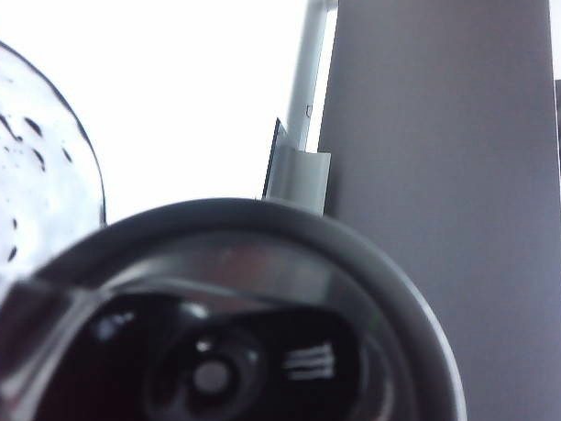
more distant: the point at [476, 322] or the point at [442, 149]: The point at [442, 149]
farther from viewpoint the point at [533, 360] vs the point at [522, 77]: The point at [522, 77]
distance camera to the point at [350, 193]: 57.5 cm
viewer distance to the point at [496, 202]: 51.3 cm
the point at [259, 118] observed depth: 47.0 cm
